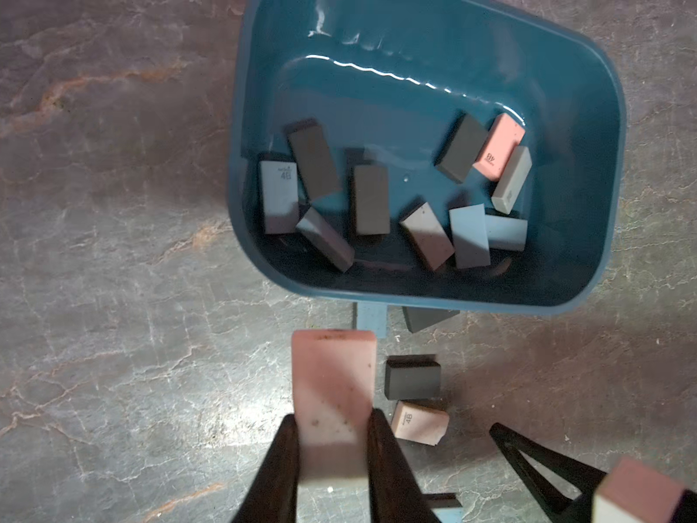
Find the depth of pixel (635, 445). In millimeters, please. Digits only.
324
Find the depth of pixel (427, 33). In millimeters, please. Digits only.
187
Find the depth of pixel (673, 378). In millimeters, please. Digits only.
334
